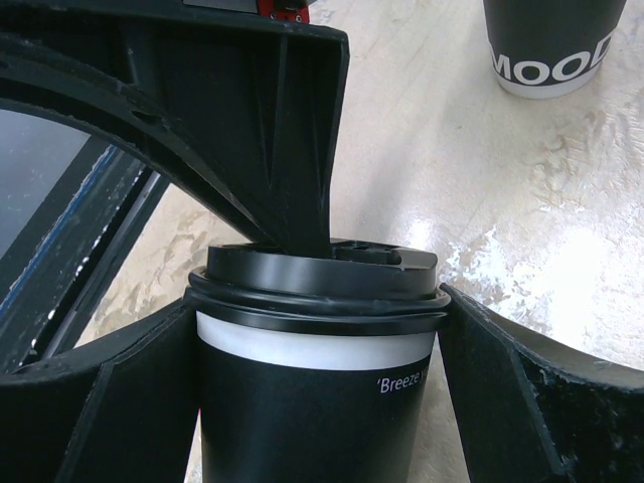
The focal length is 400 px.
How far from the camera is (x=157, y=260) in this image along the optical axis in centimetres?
30.7

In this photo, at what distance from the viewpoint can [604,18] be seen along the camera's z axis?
201 mm

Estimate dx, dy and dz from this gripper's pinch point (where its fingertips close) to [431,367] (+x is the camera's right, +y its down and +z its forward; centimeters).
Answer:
(5.2, 4.2, 4.7)

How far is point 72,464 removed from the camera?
6.7 centimetres

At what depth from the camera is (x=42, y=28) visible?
87 millimetres

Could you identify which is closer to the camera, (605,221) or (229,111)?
(229,111)

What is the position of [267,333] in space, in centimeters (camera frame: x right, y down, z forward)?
(-1.6, 2.1, 9.8)

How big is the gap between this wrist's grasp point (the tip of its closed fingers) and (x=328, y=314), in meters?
0.05

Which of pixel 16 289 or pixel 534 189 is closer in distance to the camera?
pixel 534 189

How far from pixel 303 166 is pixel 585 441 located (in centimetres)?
11.1

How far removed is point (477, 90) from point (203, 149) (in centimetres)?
22.5

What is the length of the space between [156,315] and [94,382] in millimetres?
41

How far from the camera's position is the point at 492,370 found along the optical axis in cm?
9.7

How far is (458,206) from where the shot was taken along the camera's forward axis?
0.23 m

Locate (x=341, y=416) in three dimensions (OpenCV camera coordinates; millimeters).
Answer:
(3, 43, 102)

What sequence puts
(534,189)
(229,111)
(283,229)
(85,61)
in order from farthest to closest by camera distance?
(534,189) → (283,229) → (229,111) → (85,61)

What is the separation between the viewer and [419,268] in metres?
0.11

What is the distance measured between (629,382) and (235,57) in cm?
12.3

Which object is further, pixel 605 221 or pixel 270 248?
pixel 605 221

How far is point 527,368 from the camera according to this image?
8.0 centimetres

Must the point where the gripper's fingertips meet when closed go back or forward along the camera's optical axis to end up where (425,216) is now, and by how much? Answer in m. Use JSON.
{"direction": "forward", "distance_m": 0.090}

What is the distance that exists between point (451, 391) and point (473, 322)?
0.03m

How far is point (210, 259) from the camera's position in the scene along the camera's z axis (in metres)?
0.12

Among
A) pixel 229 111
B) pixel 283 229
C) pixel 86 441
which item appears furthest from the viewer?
pixel 283 229

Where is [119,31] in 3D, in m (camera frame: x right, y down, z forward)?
(-0.050, -0.051, 0.093)

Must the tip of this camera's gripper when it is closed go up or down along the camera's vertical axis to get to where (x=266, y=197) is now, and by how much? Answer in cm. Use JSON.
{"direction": "up", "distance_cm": 3.5}
